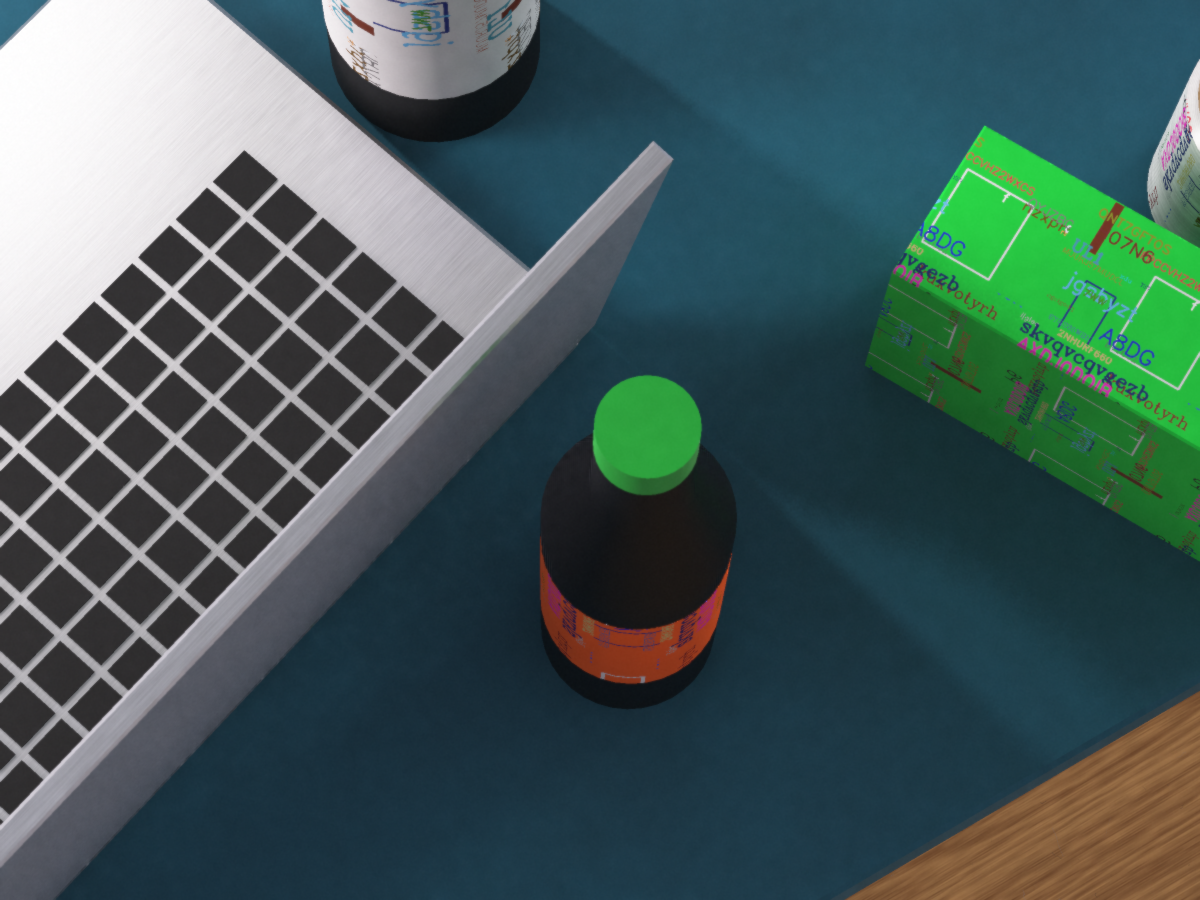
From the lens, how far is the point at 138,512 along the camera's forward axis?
116.3 centimetres

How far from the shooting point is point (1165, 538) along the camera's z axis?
1176 mm

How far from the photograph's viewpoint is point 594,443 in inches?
37.52

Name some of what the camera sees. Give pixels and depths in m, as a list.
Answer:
- bottle (635, 549): 1.001 m

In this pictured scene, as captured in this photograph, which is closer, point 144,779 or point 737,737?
point 144,779

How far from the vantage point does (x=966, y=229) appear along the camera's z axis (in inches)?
43.56

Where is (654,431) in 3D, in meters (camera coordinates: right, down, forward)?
(0.015, -0.005, 0.946)

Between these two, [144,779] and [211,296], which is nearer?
[144,779]

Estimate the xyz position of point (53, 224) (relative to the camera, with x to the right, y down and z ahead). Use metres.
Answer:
(-0.192, -0.079, 1.194)

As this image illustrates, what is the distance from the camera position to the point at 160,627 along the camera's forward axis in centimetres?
115.2

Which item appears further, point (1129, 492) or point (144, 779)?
point (1129, 492)

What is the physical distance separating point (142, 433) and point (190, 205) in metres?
0.085

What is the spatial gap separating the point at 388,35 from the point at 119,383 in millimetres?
156

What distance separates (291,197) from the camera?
1.197 m

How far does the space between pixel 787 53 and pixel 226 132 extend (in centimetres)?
20.4

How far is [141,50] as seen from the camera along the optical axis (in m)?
1.213

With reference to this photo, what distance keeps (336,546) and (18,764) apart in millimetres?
177

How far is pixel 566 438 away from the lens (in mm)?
1187
